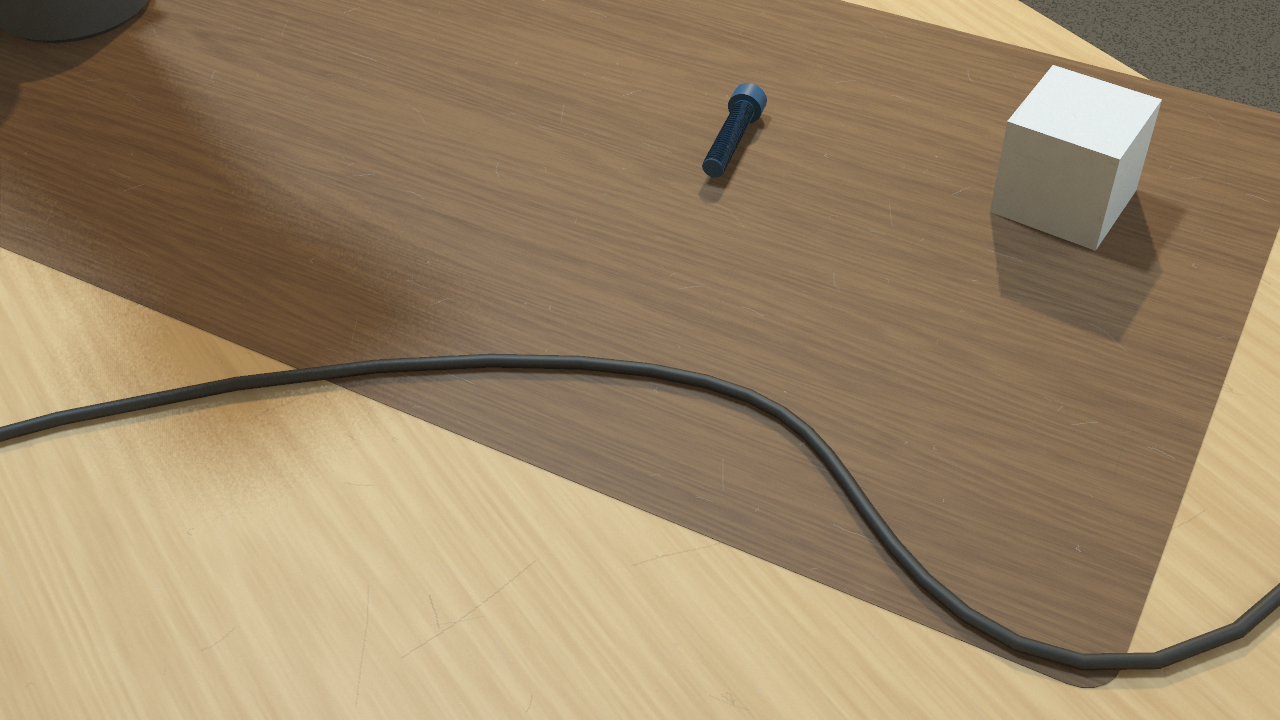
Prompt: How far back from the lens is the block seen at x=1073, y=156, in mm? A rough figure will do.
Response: roughly 564 mm

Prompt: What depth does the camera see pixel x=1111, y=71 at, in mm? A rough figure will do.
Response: roughly 673 mm

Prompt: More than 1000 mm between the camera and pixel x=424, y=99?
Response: no

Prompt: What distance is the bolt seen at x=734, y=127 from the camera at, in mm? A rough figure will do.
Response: roughly 629 mm

